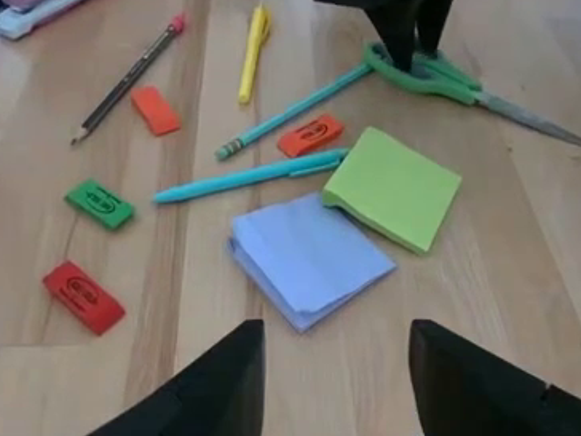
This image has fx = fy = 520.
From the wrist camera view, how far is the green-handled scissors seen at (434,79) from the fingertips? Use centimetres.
36.0
